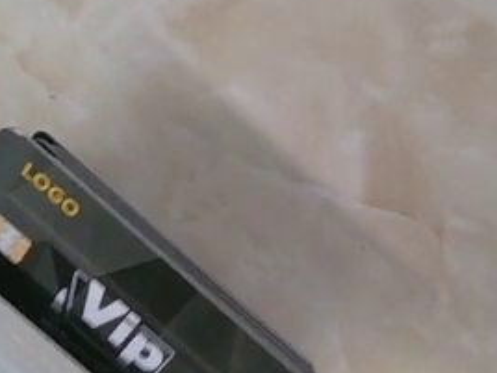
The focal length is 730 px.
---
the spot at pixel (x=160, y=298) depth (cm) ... 16
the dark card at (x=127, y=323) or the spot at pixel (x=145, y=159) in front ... dark card at (x=127, y=323)
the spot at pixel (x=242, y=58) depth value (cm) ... 26
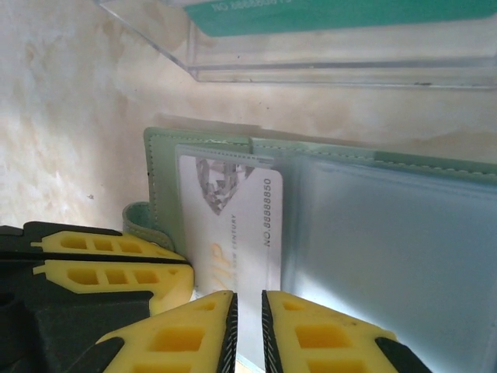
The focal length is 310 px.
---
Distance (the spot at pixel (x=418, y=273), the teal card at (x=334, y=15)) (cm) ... 8
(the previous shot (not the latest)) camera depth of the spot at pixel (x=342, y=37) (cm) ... 26
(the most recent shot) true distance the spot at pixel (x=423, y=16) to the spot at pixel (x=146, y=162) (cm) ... 13
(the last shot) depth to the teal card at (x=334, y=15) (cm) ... 8
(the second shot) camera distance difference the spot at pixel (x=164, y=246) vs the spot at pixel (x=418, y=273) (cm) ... 7
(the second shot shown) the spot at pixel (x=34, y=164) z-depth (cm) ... 24
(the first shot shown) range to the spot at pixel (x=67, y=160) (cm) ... 17
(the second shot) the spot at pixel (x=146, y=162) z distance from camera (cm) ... 16
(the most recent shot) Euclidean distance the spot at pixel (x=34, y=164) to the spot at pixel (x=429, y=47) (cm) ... 27
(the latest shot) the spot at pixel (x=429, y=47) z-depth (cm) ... 8
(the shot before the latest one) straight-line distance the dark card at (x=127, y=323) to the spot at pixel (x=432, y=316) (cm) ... 12
